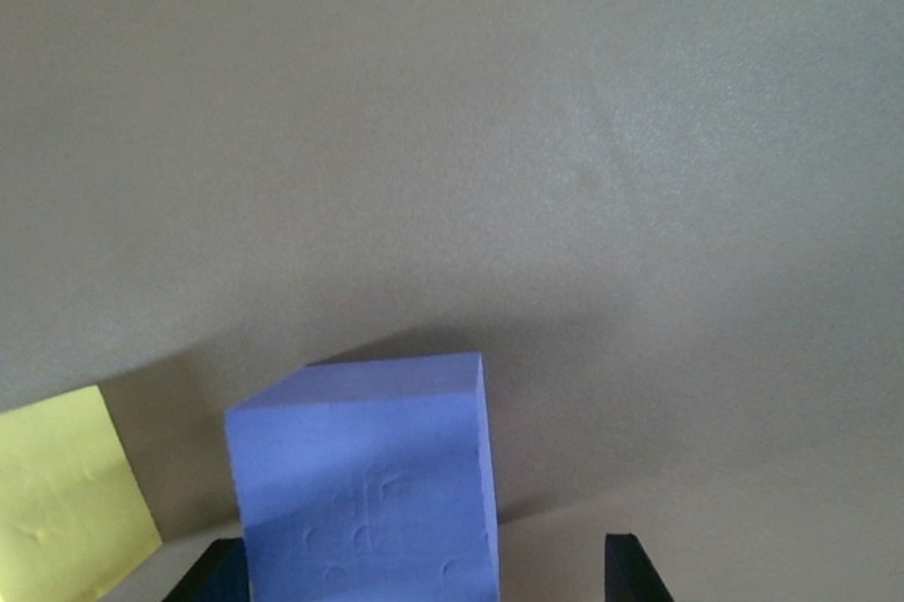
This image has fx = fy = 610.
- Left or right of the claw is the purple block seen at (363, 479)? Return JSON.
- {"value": "left"}
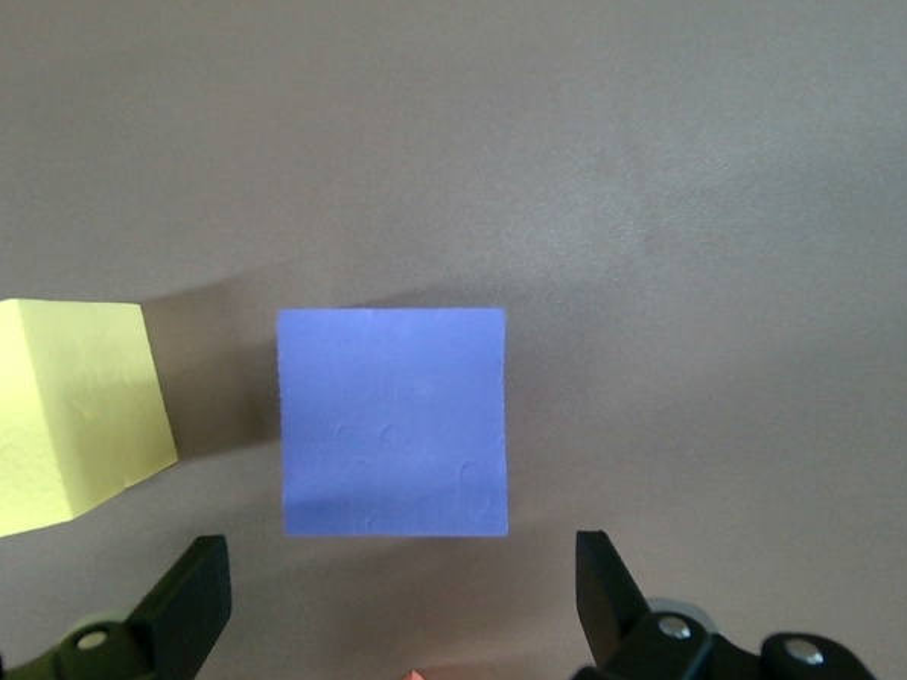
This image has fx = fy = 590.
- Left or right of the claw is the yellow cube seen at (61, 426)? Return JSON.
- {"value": "left"}
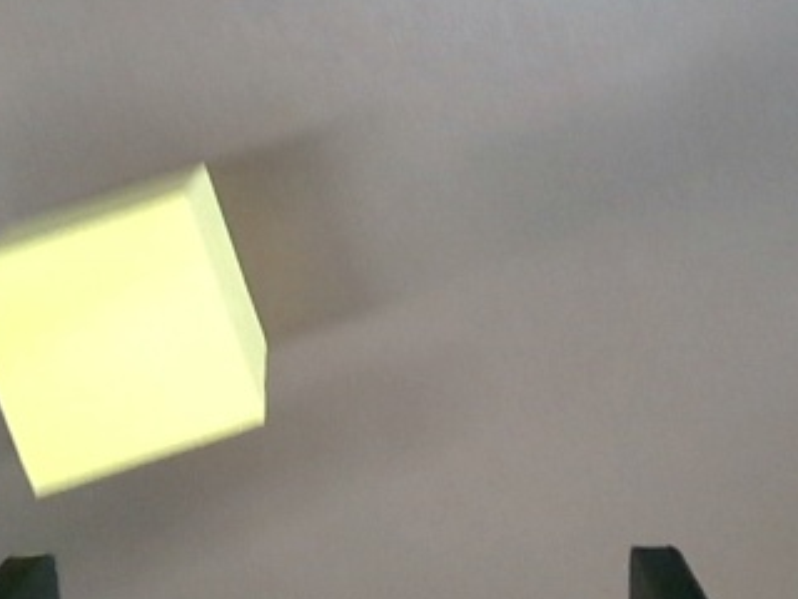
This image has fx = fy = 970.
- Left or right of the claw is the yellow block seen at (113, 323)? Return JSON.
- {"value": "left"}
